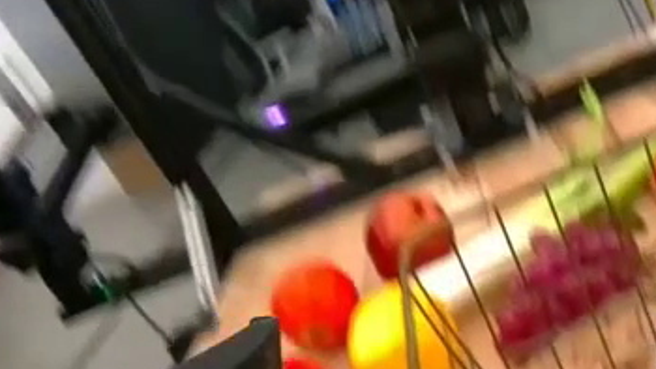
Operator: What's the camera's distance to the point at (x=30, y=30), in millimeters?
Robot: Roughly 4843 mm
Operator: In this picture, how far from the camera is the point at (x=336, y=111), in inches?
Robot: Roughly 42.1 in
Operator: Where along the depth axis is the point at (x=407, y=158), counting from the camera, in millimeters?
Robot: Roughly 771 mm
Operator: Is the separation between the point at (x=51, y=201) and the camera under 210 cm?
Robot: Yep
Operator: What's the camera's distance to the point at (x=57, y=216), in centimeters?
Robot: Roughly 87.4 cm
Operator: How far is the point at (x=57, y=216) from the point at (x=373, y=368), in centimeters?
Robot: Roughly 63.9 cm
